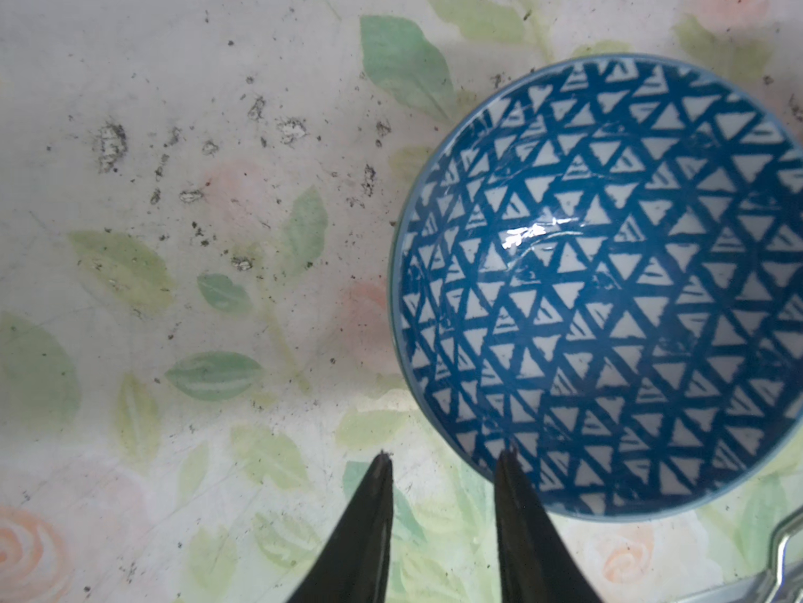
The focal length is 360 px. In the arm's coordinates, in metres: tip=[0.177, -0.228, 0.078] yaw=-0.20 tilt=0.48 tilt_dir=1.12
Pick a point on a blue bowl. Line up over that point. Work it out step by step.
Blue bowl: at (617, 290)
Spot straight below the gripper: (423, 392)
Error right in the picture ≈ 0.074 m
Error up in the picture ≈ 0.044 m
Picture right, in the arm's axes = (cos(yaw), sin(yaw)) = (cos(-0.20), sin(-0.20)) = (0.980, -0.199)
Picture up, in the arm's axes = (-sin(yaw), cos(yaw)) = (0.199, 0.980)
Move = error right × picture right + error up × picture up = 0.074 × (0.980, -0.199) + 0.044 × (0.199, 0.980) = (0.081, 0.028) m
New position = tip + move = (0.177, -0.228) + (0.081, 0.028) = (0.258, -0.200) m
Distance to move = √(0.081² + 0.028²) = 0.086 m
Lined up before moving (within 0.02 m)? 0.086 ≥ 0.02, so no
